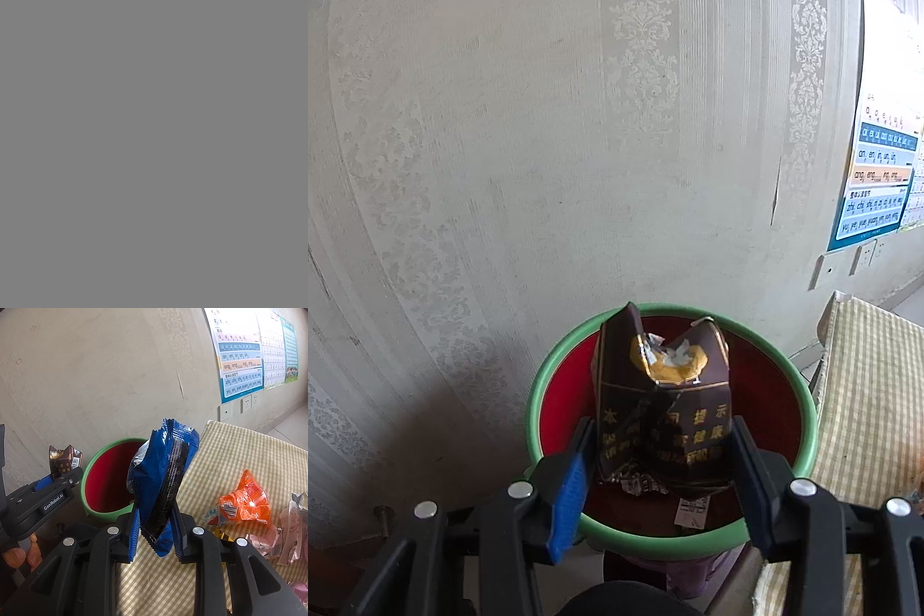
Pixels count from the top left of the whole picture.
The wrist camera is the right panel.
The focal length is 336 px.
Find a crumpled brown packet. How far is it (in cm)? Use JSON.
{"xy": [662, 402], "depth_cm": 9.1}
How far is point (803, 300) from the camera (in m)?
0.692
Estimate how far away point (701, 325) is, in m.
0.113
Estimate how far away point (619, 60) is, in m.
0.237
